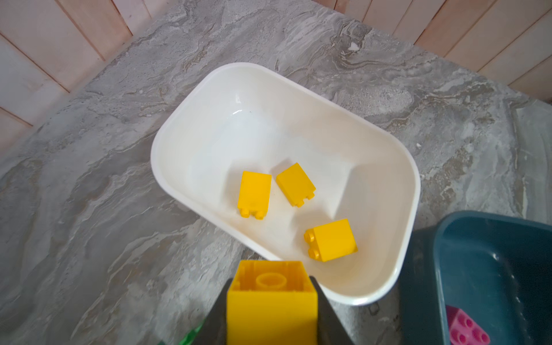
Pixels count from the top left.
measured depth of the surface at (475,40): 37 centimeters
more distant of the surface at (241,273) / the surface at (296,99): the surface at (296,99)
viewer distance to the surface at (292,58): 32 centimeters
true distance the surface at (475,40) to the surface at (241,273): 57 centimeters
depth reading for the surface at (461,235): 22 centimeters
the surface at (461,235)–the surface at (296,99) distance: 24 centimeters
